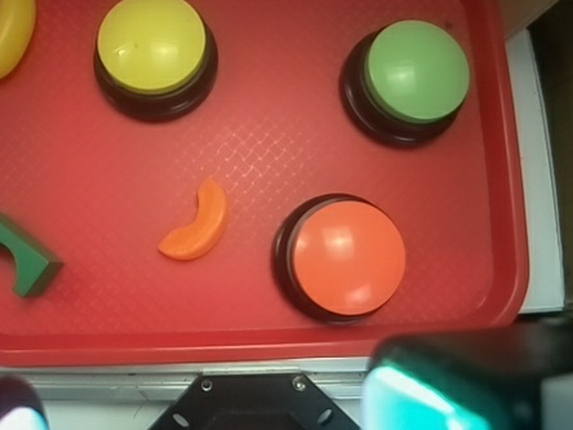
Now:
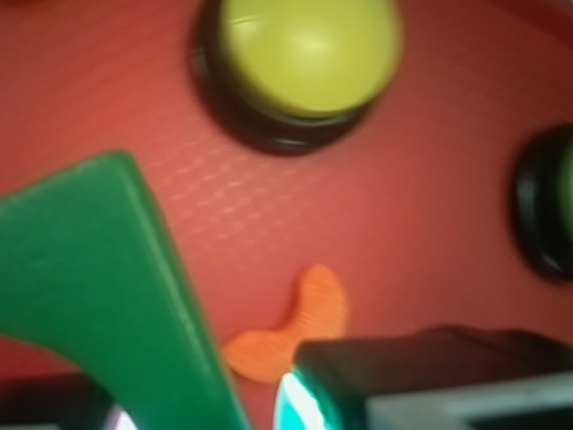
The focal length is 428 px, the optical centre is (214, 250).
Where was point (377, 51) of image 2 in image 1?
[191, 41]
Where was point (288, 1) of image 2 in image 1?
[130, 34]
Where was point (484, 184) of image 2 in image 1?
[318, 95]
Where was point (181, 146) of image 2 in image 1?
[105, 134]
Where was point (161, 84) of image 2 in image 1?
[86, 103]
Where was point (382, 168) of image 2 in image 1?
[237, 108]
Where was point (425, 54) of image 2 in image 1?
[250, 26]
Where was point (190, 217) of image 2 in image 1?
[121, 173]
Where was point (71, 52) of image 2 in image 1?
[32, 102]
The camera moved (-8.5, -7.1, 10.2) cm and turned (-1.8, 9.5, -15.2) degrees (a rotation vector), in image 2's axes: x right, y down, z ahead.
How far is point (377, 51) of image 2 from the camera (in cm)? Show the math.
In image 1: (191, 41)
Lens distortion: too large to triangulate
Depth ≈ 16.2 cm
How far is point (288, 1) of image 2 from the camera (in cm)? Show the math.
In image 1: (130, 34)
Lens distortion: too large to triangulate
Depth ≈ 15.4 cm
